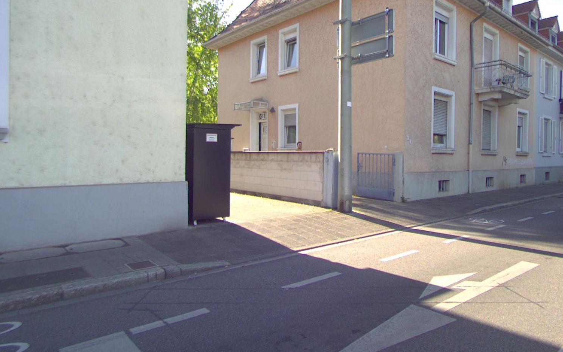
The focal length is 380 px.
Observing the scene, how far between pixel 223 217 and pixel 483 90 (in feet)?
42.2

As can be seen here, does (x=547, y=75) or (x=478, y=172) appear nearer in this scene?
(x=478, y=172)

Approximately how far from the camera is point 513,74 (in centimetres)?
1517

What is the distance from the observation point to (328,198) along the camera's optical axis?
1006 centimetres

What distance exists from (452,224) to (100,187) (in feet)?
24.2

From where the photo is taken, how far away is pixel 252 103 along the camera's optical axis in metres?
16.8

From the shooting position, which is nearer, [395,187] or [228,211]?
[228,211]

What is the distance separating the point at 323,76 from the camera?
14.7 metres

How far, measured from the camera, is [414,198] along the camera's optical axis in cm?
1243

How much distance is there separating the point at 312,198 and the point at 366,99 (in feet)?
15.4

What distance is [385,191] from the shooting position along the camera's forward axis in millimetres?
12321

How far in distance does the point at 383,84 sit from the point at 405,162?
8.72 feet

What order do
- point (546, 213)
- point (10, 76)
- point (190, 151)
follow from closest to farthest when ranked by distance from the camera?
point (10, 76)
point (190, 151)
point (546, 213)

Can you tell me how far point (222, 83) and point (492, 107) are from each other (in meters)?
13.4

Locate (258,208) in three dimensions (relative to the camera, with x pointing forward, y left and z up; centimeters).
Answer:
(951, 57, -79)

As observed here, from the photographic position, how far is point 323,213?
355 inches

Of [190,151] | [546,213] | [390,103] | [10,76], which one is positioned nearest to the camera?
[10,76]

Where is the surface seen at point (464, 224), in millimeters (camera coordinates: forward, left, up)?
(8697, -4188, -1065)

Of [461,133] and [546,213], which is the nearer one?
[546,213]

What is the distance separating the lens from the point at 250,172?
41.9ft

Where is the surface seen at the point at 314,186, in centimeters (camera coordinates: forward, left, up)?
(1044, -91, -26)

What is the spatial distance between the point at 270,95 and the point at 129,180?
11504mm

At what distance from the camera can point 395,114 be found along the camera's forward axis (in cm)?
1233
